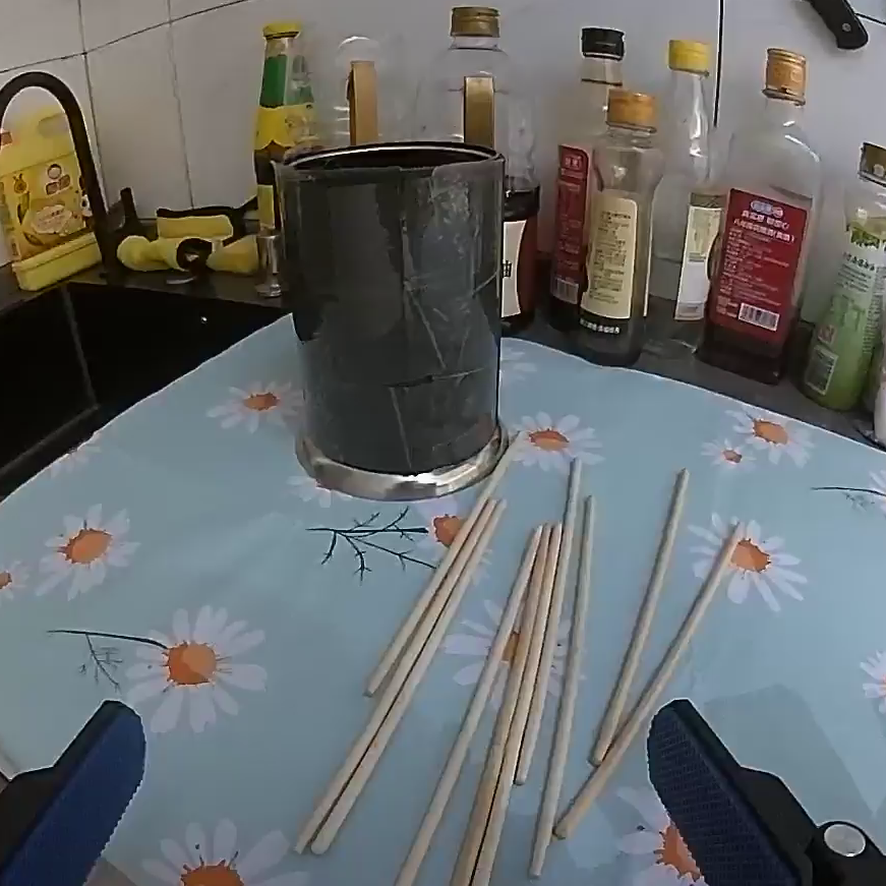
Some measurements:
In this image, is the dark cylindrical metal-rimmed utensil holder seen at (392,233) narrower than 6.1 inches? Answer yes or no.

yes

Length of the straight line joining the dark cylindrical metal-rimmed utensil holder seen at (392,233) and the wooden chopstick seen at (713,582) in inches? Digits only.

8.3

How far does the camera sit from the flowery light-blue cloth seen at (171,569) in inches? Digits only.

11.4

